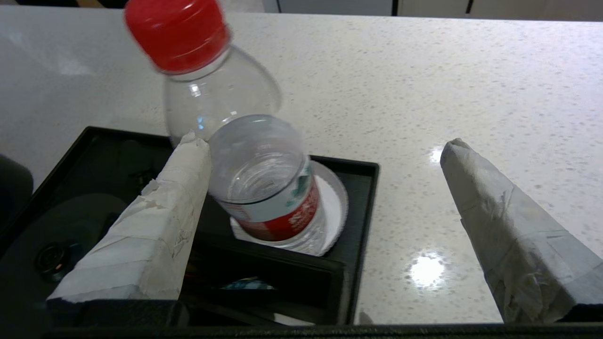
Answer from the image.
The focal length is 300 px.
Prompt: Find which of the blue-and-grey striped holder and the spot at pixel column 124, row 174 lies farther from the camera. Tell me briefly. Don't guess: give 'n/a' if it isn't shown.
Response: n/a

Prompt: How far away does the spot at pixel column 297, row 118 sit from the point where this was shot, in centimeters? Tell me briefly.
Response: Roughly 35.1 cm.

